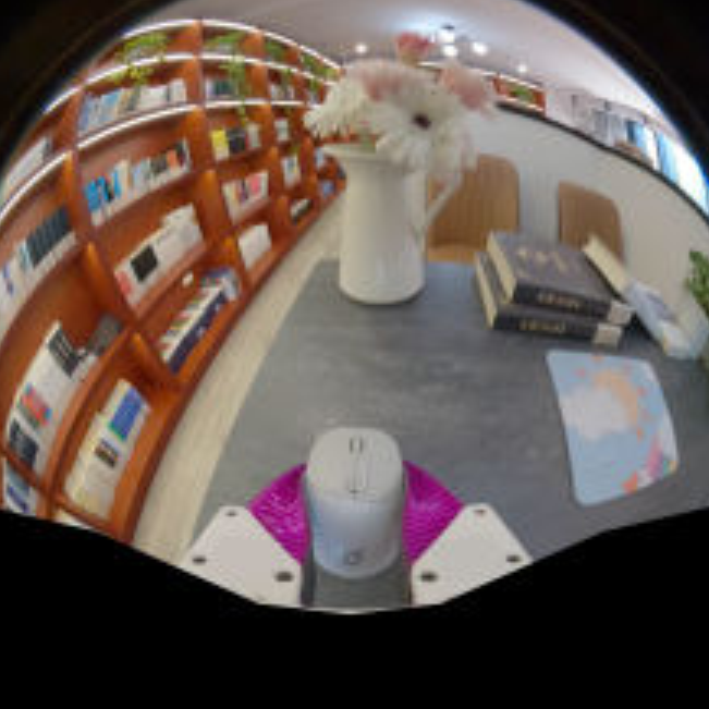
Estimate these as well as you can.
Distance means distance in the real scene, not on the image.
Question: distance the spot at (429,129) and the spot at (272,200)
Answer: Estimated: 203.7 centimetres.

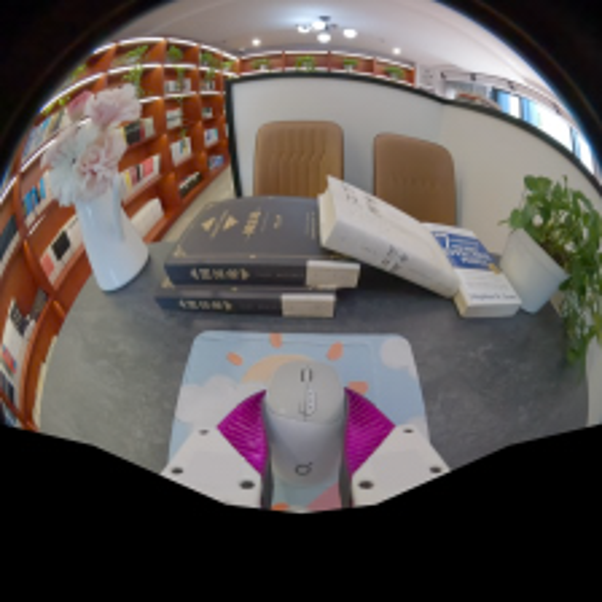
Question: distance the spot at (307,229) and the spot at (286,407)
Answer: Estimated: 23.5 centimetres.

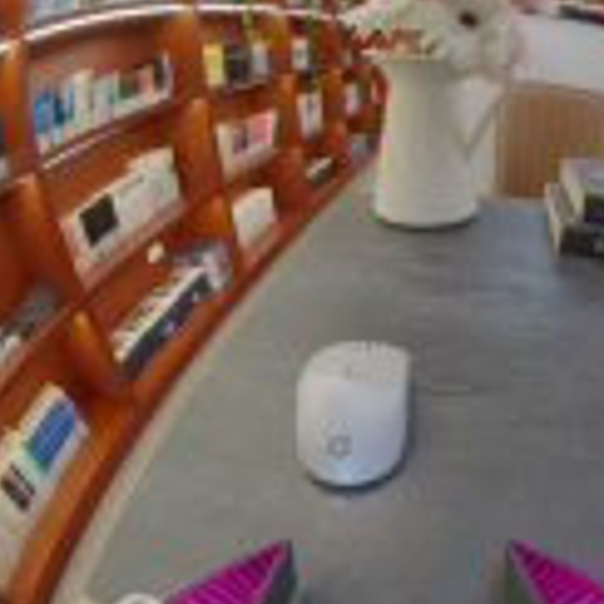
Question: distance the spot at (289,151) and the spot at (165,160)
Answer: Estimated: 93.0 centimetres.

